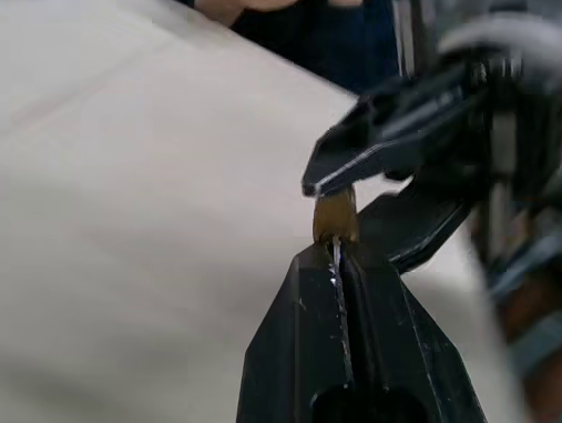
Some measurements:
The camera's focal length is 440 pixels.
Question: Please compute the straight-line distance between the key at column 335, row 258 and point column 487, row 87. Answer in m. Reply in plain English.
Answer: Straight-line distance, the key at column 335, row 258 to point column 487, row 87: 0.081 meters.

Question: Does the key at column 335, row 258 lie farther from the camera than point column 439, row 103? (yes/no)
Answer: no

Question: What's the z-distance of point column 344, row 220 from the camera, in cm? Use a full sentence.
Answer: In camera coordinates, point column 344, row 220 has a depth of 9.3 centimeters.

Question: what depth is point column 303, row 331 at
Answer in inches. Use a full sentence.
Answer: The depth of point column 303, row 331 is 2.6 inches.

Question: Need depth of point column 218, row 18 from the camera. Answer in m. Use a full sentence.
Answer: Point column 218, row 18 is at a depth of 0.660 meters.

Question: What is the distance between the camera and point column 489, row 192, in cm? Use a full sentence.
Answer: Point column 489, row 192 lies at roughly 14.4 centimeters from the camera.

